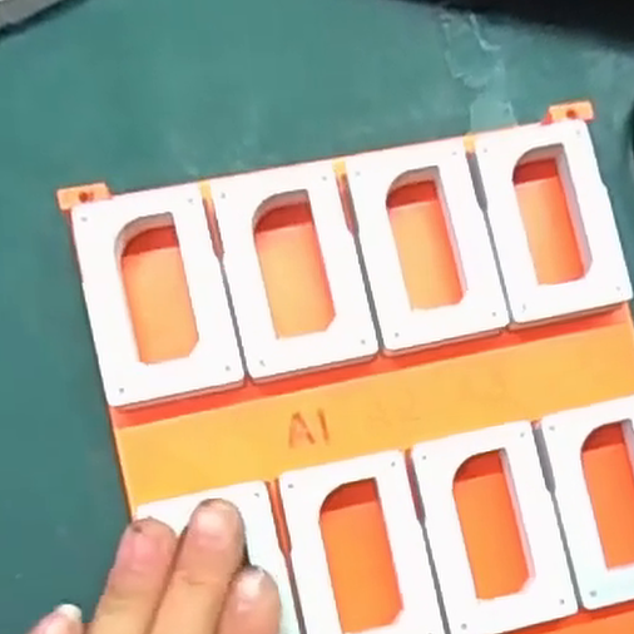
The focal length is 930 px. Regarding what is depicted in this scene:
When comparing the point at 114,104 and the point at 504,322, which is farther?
the point at 114,104

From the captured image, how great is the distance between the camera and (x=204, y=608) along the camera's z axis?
0.247 m

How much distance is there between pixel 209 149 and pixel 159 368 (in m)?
0.078

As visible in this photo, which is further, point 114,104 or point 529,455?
point 114,104

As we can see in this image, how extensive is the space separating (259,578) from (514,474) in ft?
0.266

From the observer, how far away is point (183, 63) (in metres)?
0.323

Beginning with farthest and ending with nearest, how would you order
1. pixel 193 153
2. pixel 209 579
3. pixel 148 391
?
1. pixel 193 153
2. pixel 148 391
3. pixel 209 579

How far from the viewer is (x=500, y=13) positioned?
32.2 cm

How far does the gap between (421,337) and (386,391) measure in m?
0.021

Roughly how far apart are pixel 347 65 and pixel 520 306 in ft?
0.332

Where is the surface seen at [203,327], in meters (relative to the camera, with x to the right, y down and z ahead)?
(-0.032, 0.004, 0.279)

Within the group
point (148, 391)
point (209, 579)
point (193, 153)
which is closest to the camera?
point (209, 579)

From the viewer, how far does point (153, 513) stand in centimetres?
27.0

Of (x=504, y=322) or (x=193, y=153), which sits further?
(x=193, y=153)

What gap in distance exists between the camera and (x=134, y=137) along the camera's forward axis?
1.041ft

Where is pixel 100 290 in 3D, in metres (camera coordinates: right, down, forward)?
(-0.061, -0.006, 0.283)

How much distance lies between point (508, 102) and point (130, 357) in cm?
14.8

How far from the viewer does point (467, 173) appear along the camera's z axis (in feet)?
0.957

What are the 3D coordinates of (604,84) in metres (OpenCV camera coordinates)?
(0.098, -0.078, 0.319)

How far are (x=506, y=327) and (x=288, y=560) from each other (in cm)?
9.6

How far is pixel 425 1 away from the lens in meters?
0.324

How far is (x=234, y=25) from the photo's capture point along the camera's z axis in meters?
0.326

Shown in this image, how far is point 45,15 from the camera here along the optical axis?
1.072 feet
